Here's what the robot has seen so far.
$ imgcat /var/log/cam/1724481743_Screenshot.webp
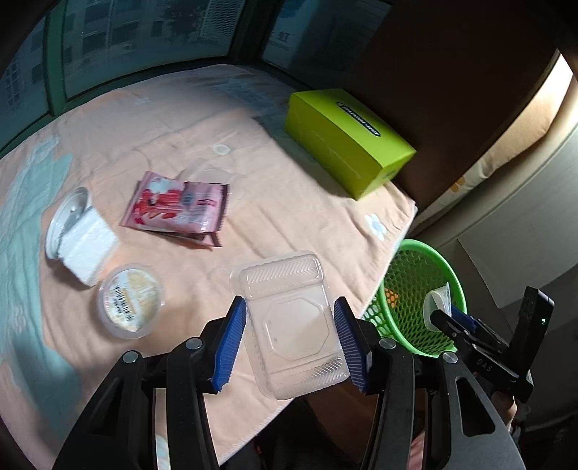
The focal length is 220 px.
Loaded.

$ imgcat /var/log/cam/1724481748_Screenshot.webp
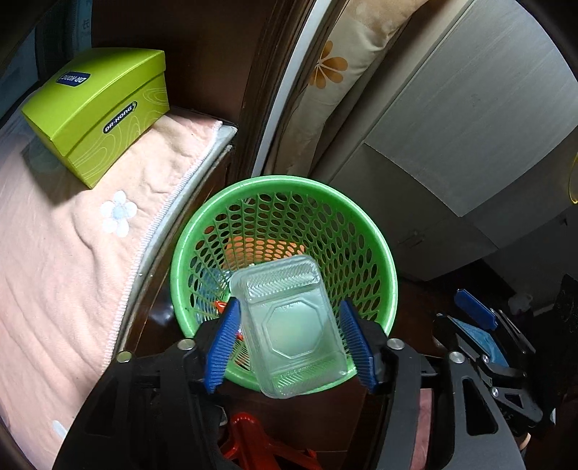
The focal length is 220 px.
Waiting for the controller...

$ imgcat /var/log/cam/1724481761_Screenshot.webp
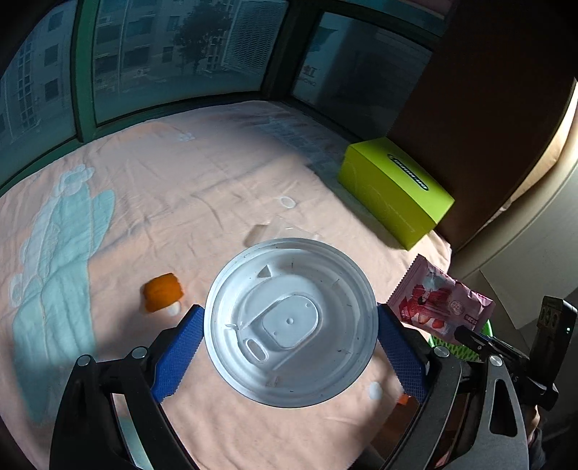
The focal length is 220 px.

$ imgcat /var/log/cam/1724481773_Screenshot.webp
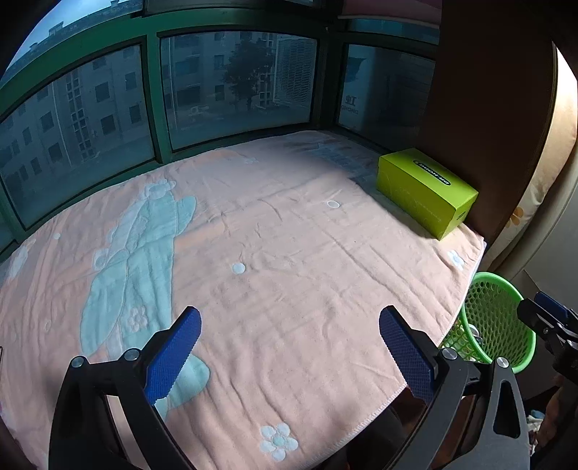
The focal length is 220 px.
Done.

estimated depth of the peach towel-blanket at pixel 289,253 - 34 cm.
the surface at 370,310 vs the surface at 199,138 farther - The surface at 199,138.
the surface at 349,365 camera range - 22 cm.
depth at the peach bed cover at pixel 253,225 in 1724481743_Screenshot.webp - 27 cm.
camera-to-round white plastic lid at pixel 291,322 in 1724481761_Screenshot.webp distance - 11 cm.
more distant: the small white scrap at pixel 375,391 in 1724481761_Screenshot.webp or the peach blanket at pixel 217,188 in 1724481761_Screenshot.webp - The peach blanket.
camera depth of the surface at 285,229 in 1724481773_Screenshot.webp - 38 cm.
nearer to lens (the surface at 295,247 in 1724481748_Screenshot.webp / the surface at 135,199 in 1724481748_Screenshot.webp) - The surface at 135,199 in 1724481748_Screenshot.webp.
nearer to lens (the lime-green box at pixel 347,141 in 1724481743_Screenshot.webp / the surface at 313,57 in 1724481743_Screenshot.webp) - The lime-green box at pixel 347,141 in 1724481743_Screenshot.webp.
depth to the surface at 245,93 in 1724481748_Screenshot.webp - 20 cm.
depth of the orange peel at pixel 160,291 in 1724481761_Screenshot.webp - 20 cm.
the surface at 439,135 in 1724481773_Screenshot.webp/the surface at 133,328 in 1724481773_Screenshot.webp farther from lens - The surface at 439,135 in 1724481773_Screenshot.webp.
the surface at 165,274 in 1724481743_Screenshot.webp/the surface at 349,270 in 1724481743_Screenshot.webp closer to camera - The surface at 165,274 in 1724481743_Screenshot.webp.
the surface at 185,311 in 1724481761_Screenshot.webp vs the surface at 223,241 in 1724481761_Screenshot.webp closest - The surface at 185,311 in 1724481761_Screenshot.webp.
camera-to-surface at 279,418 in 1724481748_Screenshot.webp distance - 60 cm.
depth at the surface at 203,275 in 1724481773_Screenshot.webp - 30 cm.
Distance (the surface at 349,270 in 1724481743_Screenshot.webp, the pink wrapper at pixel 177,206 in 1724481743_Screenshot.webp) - 22 cm.
